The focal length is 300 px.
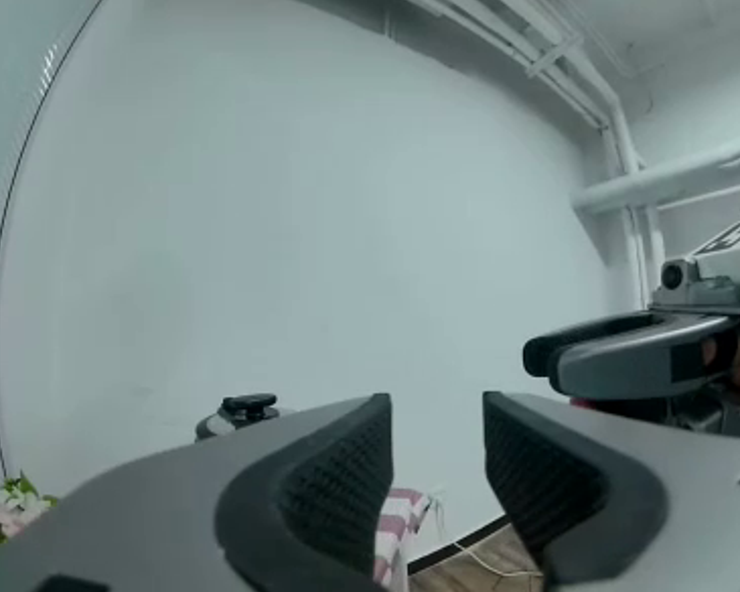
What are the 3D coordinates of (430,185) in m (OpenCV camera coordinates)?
(0.269, -0.502, 1.308)

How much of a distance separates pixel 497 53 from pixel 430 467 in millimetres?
2552

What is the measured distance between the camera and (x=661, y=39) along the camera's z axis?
1176 mm

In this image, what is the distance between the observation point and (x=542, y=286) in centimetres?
161.2

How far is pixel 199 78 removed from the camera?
35.49 inches

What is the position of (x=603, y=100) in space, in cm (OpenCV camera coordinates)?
(161.9, -136.2, 148.2)

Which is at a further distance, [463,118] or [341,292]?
[463,118]

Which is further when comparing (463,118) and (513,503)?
(463,118)

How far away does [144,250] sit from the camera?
859 mm

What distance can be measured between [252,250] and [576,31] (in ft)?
7.364

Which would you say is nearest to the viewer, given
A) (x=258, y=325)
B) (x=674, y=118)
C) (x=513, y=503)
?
(x=513, y=503)

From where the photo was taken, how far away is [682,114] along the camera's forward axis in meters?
1.213

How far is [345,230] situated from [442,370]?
71.0cm

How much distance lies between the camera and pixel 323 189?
110.0 cm

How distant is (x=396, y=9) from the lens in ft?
4.161

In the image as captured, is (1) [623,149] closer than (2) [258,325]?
No

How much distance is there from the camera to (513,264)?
1.514 metres

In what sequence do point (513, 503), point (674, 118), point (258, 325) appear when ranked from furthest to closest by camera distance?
1. point (674, 118)
2. point (258, 325)
3. point (513, 503)

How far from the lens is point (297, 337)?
104.9 centimetres

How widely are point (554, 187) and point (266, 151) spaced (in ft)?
5.938

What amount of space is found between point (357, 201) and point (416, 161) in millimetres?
373

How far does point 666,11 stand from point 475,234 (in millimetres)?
2348

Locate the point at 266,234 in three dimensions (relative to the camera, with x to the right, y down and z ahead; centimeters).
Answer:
(-35.2, -20.0, 101.8)
